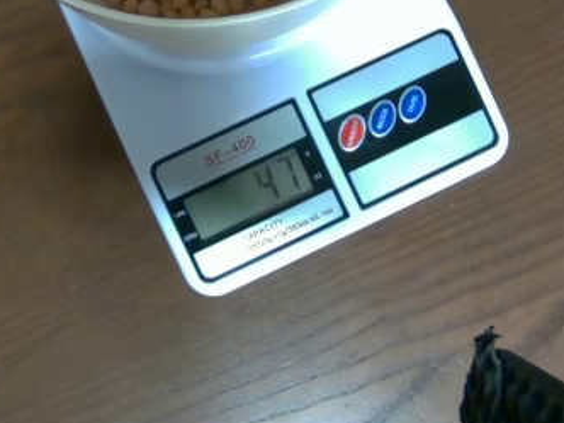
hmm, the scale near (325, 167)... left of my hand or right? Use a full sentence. To grasp the scale near (325, 167), the jaws have to slide right.
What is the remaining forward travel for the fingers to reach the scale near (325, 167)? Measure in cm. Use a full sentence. The gripper's remaining advance to be level with the scale near (325, 167) is 14.1 centimetres.
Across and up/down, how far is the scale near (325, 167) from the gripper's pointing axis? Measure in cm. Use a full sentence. Aligning the claw with the scale near (325, 167) in the end effector's frame takes 4.2 centimetres to the right and 2.4 centimetres down.
